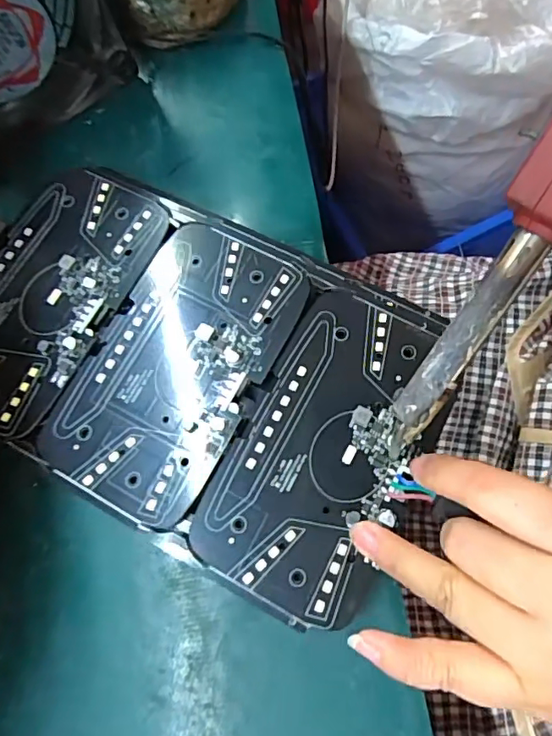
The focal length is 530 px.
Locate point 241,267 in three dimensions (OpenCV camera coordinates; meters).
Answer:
(-0.016, -0.049, 0.254)

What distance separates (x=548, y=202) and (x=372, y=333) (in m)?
0.097

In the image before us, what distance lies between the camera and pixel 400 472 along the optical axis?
8.76 inches

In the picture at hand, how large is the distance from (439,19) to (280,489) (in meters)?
0.632

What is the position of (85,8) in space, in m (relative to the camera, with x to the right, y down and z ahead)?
(-0.097, -0.187, 0.270)

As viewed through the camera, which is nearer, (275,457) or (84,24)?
(275,457)

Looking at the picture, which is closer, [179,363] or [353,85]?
[179,363]

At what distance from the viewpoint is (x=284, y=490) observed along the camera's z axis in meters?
0.228

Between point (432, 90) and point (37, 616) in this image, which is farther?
point (432, 90)

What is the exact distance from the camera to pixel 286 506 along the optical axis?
22.7 centimetres

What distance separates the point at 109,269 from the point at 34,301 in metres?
0.039

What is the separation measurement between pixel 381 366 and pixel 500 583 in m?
0.098

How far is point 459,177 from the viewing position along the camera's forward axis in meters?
0.759

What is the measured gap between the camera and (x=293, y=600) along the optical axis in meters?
0.220

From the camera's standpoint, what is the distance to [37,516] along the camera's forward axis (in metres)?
0.253

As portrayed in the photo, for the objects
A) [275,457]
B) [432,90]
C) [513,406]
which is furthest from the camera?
[432,90]

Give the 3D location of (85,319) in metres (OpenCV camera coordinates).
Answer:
(-0.089, -0.024, 0.261)

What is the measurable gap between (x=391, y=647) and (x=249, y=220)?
202mm

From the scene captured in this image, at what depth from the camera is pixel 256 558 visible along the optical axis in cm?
22.4

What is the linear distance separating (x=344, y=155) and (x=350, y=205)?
0.087m

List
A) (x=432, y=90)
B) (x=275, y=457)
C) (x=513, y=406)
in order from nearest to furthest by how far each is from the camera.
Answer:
(x=275, y=457), (x=513, y=406), (x=432, y=90)

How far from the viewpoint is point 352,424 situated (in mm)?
230

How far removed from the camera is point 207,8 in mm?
298
